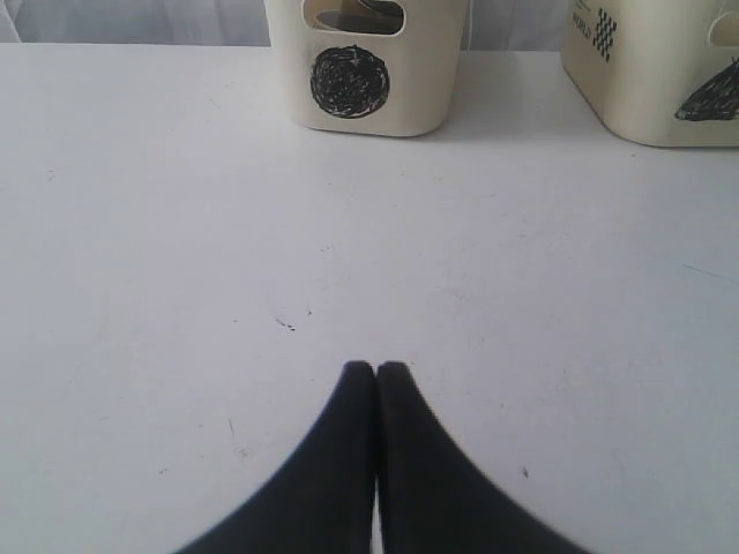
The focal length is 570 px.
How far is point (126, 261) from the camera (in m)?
0.37
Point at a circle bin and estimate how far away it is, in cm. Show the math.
Position in the image: (367, 66)
Opposite edges: (278, 68), (455, 68)
Span in the image = 455 - 278 = 177 px
Real span ≈ 14.8 cm
Depth = focal length × real span / span in the image = 570 × 14.8 / 177 = 47.7 cm
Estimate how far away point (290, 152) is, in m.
0.49
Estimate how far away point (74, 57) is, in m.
0.64
